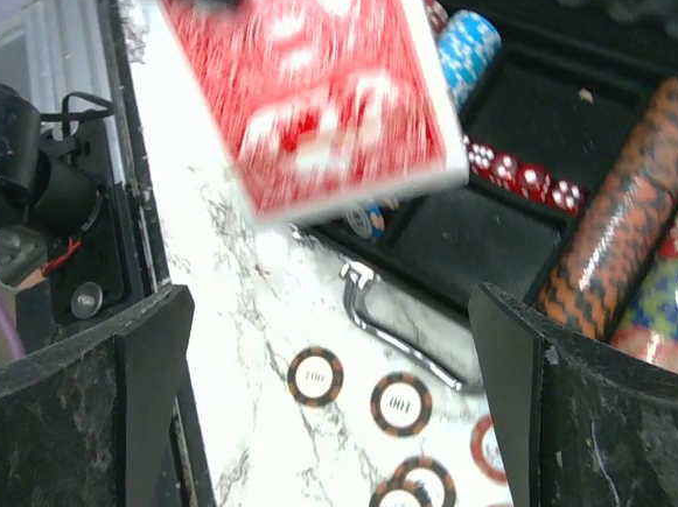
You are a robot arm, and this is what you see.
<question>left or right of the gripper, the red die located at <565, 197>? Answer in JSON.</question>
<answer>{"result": "right"}</answer>
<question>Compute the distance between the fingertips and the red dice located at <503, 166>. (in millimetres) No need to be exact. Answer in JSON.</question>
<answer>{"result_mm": 215}</answer>
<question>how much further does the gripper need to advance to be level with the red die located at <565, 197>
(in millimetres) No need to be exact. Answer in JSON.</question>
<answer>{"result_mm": 134}</answer>
